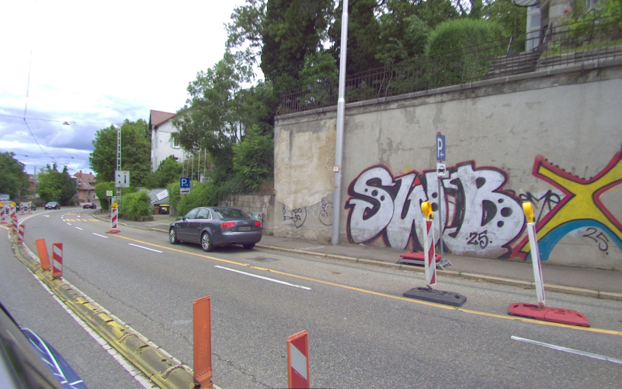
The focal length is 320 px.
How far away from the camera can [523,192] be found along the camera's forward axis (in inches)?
299

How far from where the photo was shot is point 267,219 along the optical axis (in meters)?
13.7

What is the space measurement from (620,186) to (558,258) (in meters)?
1.81

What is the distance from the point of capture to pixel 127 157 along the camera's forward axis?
46.8 m

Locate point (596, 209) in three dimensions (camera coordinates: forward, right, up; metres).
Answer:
(6.74, 6.06, -0.32)

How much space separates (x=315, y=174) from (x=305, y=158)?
0.81 meters

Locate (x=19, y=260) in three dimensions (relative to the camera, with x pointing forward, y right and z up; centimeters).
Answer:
(812, -720, -164)

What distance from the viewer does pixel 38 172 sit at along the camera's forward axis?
260ft

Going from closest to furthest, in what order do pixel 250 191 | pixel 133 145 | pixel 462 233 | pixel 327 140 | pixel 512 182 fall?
pixel 512 182 < pixel 462 233 < pixel 327 140 < pixel 250 191 < pixel 133 145

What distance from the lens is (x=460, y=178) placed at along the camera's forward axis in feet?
27.6

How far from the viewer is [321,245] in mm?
10765

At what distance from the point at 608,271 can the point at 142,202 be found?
2852cm

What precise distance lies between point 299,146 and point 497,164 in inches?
264

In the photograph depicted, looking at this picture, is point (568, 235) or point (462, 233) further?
point (462, 233)

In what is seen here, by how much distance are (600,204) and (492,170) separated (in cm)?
211

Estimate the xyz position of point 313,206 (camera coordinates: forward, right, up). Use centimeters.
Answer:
(1181, 27, -46)

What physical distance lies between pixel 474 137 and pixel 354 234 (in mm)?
4495

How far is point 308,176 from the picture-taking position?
12.0m

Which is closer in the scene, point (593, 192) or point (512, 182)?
point (593, 192)

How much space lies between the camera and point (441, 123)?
8.73m

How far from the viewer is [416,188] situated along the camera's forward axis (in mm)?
9215

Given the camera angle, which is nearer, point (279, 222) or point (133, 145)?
point (279, 222)

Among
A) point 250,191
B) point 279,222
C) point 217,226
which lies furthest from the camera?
point 250,191
